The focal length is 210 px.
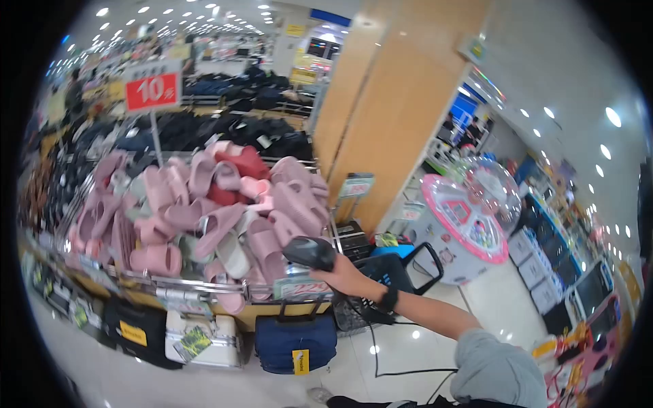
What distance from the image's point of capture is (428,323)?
1.090 feet

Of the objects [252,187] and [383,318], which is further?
[252,187]

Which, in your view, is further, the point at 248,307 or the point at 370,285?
the point at 248,307

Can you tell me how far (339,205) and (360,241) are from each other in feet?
0.94

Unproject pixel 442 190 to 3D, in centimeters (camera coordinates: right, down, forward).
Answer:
(112.9, -21.4, 198.5)

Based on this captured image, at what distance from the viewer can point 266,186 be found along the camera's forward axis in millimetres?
889

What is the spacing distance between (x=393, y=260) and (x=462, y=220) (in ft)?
3.02

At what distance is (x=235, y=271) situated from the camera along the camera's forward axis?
59.9 cm

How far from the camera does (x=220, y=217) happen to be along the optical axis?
0.58 m

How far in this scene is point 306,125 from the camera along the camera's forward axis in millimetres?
1657

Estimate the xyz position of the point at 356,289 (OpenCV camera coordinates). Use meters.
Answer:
(0.041, 0.146, 0.370)

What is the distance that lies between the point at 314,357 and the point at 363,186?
0.94 m

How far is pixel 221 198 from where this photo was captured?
756 mm

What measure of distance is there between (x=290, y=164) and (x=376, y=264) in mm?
827

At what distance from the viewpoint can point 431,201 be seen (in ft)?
5.62

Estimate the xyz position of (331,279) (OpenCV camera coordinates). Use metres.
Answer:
(-0.007, 0.131, 0.383)

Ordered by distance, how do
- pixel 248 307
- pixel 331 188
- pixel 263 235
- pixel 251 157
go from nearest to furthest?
pixel 263 235 < pixel 248 307 < pixel 251 157 < pixel 331 188

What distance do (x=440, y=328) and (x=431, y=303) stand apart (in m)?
0.06

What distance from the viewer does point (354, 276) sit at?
387 mm

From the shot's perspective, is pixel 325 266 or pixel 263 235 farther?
pixel 263 235

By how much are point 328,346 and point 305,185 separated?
731 mm

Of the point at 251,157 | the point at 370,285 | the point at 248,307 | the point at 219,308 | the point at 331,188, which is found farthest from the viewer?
the point at 331,188

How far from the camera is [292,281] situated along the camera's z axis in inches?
21.07
